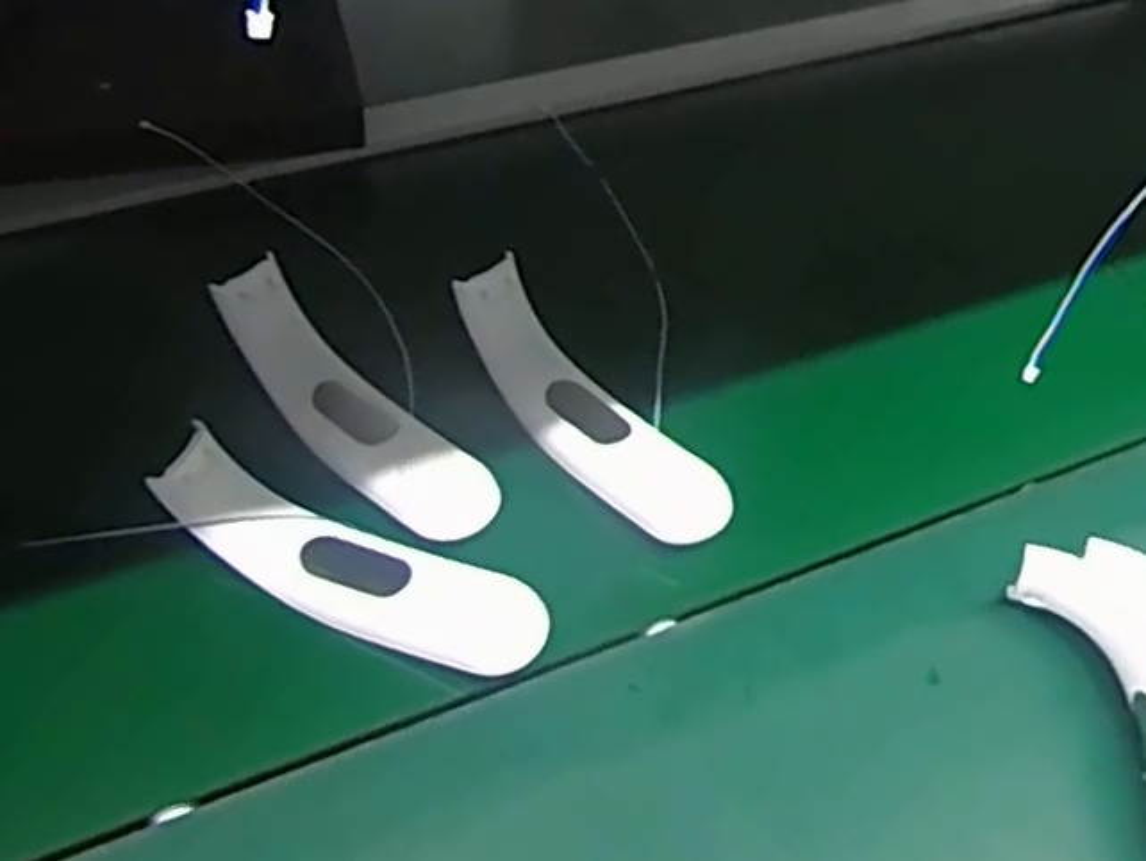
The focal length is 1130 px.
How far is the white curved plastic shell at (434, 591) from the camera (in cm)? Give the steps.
Edge pixels: (154, 476), (531, 662)
Physical size ~ 20.8 cm
Size in the image = sqrt((531 - 154)**2 + (662 - 476)**2) = 420 px
Distance = focal length * physical size / size in the image = 1130 * 20.8 / 420 = 56.0 cm
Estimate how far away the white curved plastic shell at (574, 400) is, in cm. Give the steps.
Edge pixels: (460, 281), (706, 540)
Physical size ~ 19.4 cm
Size in the image = sqrt((706 - 460)**2 + (540 - 281)**2) = 357 px
Distance = focal length * physical size / size in the image = 1130 * 19.4 / 357 = 61.4 cm
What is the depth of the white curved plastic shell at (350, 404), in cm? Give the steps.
Edge pixels: (217, 284), (473, 536)
Physical size ~ 19.0 cm
Size in the image = sqrt((473 - 217)**2 + (536 - 284)**2) = 359 px
Distance = focal length * physical size / size in the image = 1130 * 19.0 / 359 = 59.8 cm
